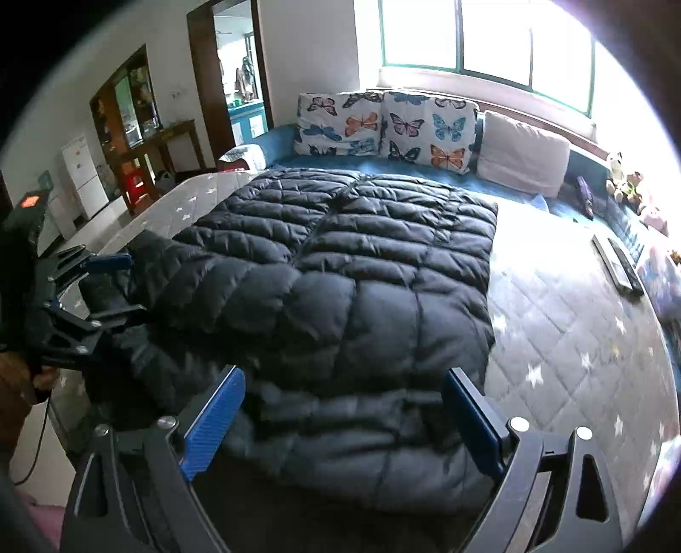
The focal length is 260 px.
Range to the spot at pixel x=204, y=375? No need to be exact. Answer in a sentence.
I'd say 169 mm.

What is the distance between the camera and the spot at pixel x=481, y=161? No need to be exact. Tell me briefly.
1380 mm or so.

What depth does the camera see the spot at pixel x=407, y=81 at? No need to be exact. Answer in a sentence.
That's 1805 mm.

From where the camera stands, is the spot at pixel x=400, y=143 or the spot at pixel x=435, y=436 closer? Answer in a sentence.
The spot at pixel x=435, y=436 is in front.

